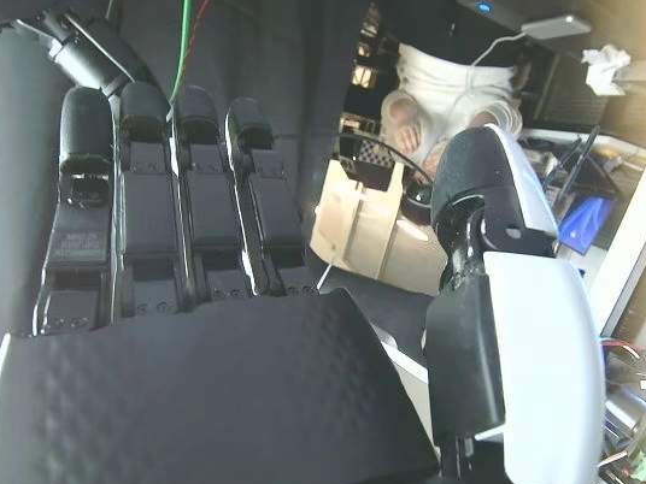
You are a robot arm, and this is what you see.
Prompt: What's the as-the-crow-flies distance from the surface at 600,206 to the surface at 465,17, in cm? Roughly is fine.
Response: 93cm

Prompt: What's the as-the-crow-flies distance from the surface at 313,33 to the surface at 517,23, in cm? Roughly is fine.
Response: 45cm

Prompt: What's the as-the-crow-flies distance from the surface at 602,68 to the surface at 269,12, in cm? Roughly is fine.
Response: 78cm

